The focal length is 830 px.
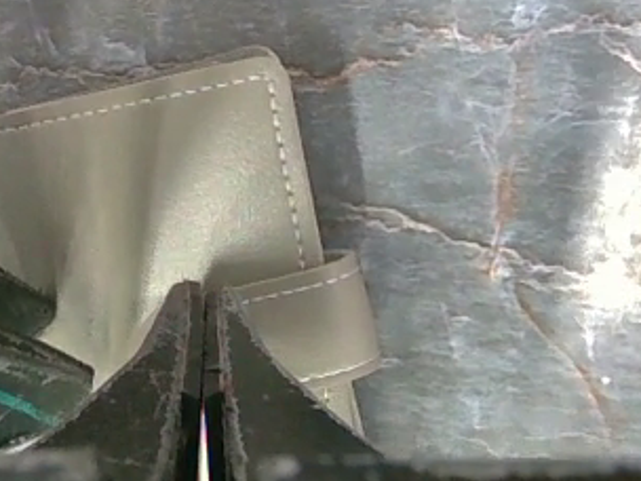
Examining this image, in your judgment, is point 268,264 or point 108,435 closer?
point 108,435

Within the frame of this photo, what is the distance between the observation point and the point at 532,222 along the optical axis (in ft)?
0.510

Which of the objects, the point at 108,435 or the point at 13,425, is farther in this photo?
the point at 13,425

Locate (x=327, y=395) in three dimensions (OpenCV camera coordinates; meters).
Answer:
(0.001, 0.030, 0.165)

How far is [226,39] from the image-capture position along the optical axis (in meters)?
0.161

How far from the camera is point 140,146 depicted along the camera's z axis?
156 millimetres

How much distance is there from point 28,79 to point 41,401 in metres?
0.071

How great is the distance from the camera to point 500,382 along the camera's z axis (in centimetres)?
16.3

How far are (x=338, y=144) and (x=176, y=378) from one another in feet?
0.237

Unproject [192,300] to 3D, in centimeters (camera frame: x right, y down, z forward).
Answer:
(-2.1, 1.0, 13.6)

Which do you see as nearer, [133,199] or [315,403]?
[315,403]

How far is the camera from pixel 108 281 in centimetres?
16.3

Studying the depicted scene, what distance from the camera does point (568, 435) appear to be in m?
0.163

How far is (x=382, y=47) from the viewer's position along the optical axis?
154 millimetres

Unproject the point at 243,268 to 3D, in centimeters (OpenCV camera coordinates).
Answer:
(-1.5, 0.5, 15.8)

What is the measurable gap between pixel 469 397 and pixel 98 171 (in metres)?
0.084

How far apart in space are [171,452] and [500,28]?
102mm

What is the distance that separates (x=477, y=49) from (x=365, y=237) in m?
0.040

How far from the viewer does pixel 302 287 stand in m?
0.155

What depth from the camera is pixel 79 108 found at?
0.157 meters

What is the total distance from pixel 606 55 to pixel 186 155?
0.076 metres
